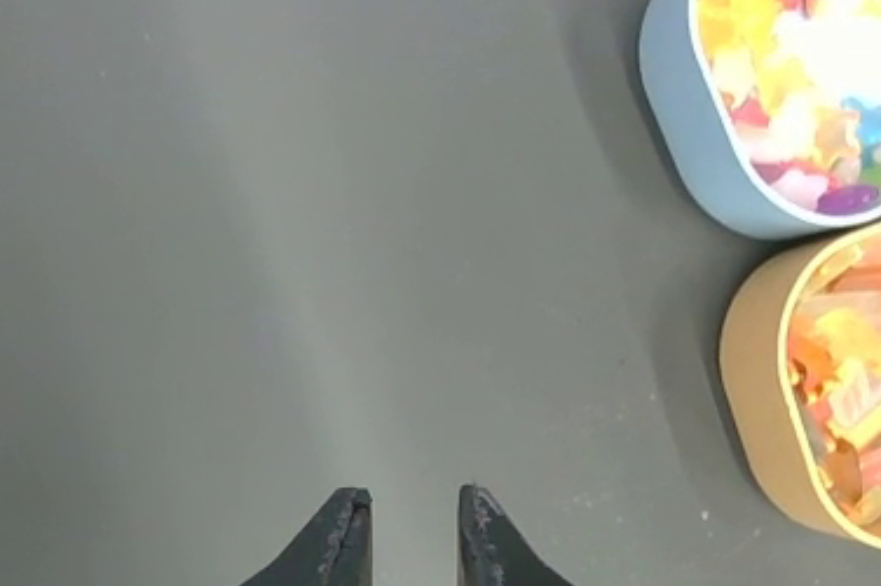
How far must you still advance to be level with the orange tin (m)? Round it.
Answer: 0.10 meters
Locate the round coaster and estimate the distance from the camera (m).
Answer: can't see any round coaster
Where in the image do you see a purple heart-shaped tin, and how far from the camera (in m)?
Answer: purple heart-shaped tin not found
